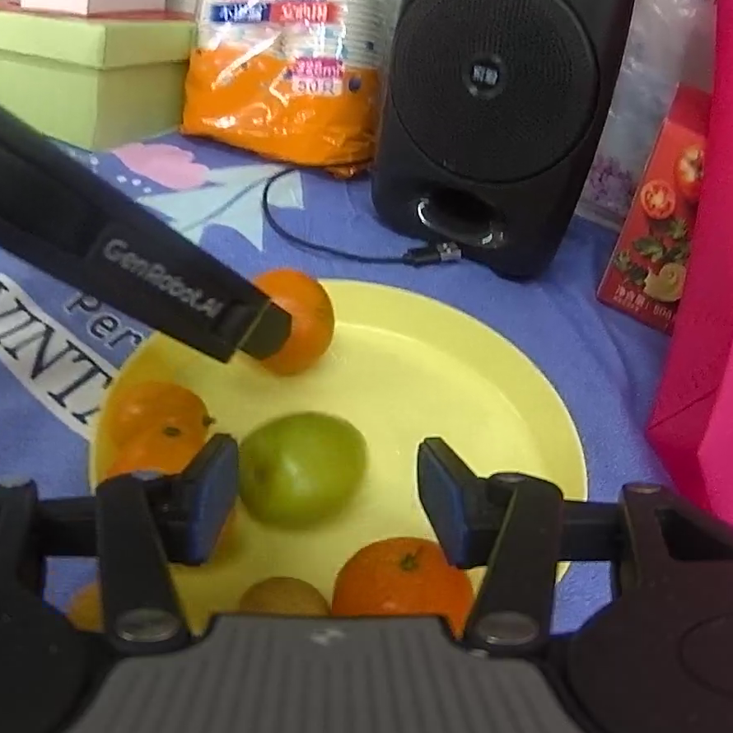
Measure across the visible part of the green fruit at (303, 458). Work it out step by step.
True size ≈ 4.0 cm
Opposite edges: (302, 412), (305, 529)
Apparent size = √((305 − 302)² + (529 − 412)²) = 117 px
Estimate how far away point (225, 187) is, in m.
0.391
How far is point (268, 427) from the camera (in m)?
0.203
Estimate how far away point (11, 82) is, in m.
0.429
